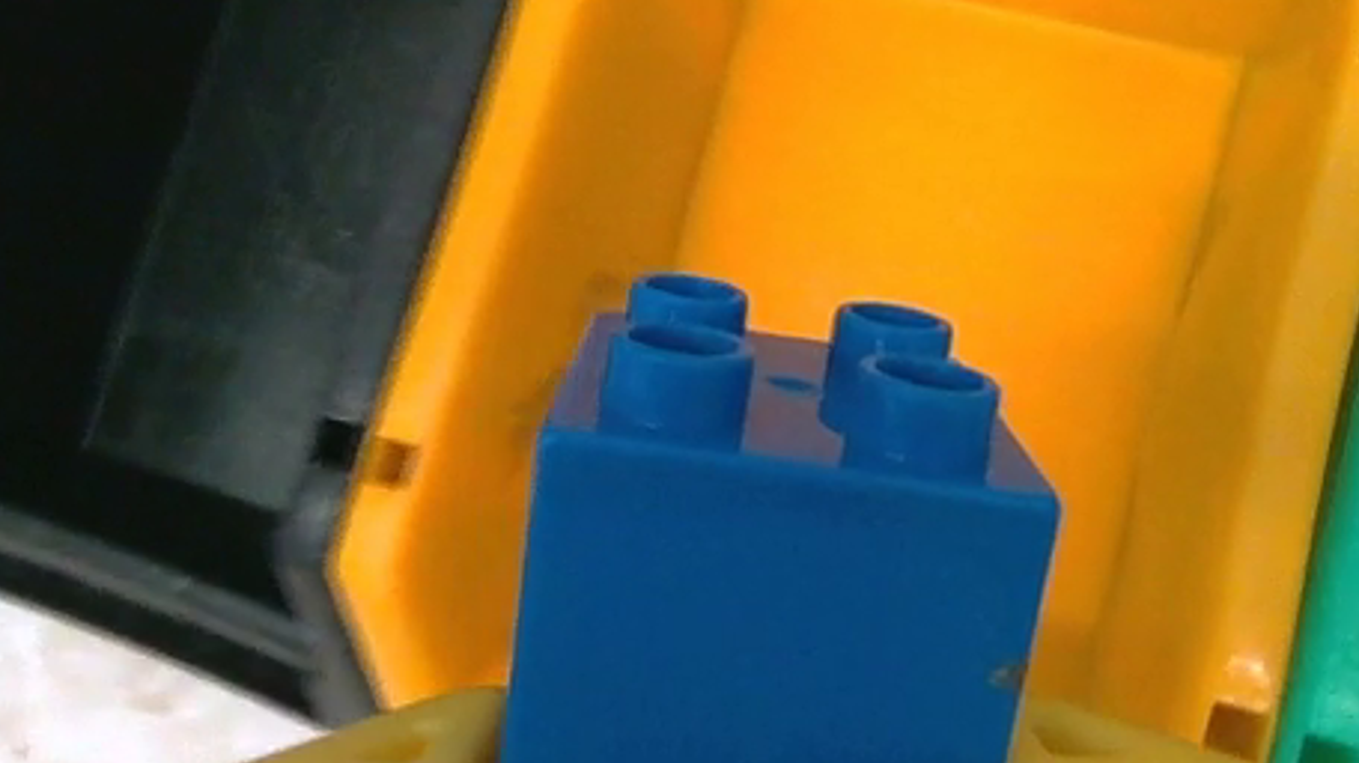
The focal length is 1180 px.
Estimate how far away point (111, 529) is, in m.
0.224
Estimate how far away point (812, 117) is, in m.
0.238
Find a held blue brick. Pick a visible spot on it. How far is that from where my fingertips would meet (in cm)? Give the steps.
Where the fingertips would meet: pixel (729, 744), depth ~ 9.3 cm
Held blue brick: pixel (770, 585), depth ~ 7.0 cm
Ahead = object depth - fingertip depth = 7.0 - 9.3 = -2.3 cm
Right of the fingertips ~ 0.2 cm
Down from the fingertips ~ -1.8 cm
Total distance = sqrt(ahead**2 + right**2 + down**2) = sqrt((-2.3)**2 + 0.2**2 + (-1.8)**2) = 2.9 cm
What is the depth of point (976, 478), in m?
0.070
